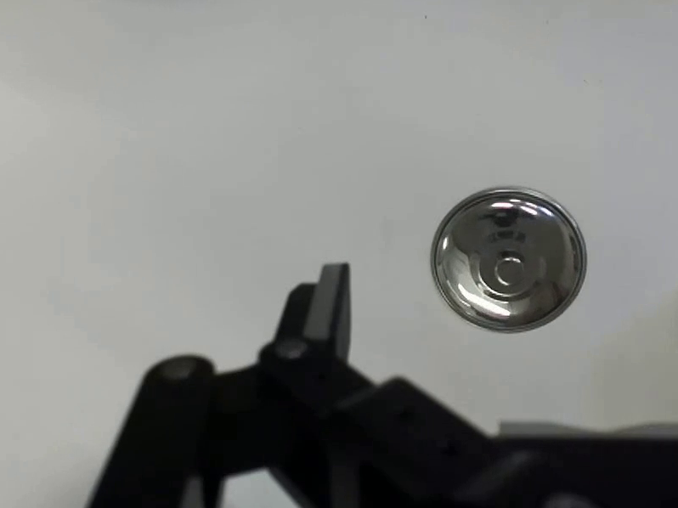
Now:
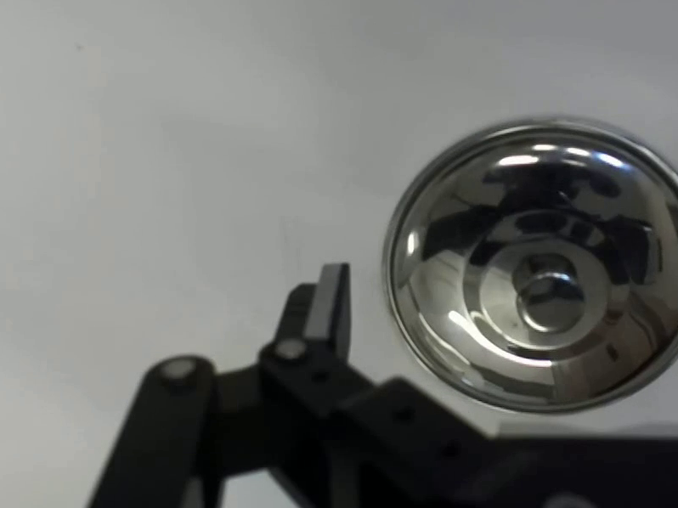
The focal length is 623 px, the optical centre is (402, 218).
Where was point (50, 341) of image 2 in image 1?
[256, 277]
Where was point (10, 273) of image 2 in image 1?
[242, 239]
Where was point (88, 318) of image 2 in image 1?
[280, 266]
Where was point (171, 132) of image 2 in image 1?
[344, 177]
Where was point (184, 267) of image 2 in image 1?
[338, 244]
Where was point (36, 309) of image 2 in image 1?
[252, 259]
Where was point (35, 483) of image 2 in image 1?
[227, 358]
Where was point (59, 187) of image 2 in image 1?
[280, 197]
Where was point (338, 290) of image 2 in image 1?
on the gripper
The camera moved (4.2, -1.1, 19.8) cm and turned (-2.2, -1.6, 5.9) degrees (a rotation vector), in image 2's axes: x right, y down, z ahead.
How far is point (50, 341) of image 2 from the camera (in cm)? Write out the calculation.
In image 1: (256, 277)
Lens distortion: small
With the camera's turn undone = (256, 277) rotated by (2.2, 1.6, -5.9) degrees = (280, 266)
Disparity in x = 280 - 50 = 230 px
Pixels from centre = 280 - 402 = -122 px
Depth = (focal length · move right - pixels from centre · move ahead) / disparity = (623 · 4.2 - (-122) · 19.8) / 230 = (2616.6 - (-2415.6)) / 230 = 5032.2 / 230 = 21.9 cm
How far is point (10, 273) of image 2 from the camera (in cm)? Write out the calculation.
In image 1: (242, 239)
Lens distortion: small
With the camera's turn undone = (242, 239) rotated by (2.2, 1.6, -5.9) degrees = (262, 230)
Disparity in x = 262 - 10 = 252 px
Pixels from centre = 262 - 402 = -140 px
Depth = (focal length · move right - pixels from centre · move ahead) / disparity = (623 · 4.2 - (-140) · 19.8) / 252 = (2616.6 - (-2772)) / 252 = 5388.6 / 252 = 21.4 cm
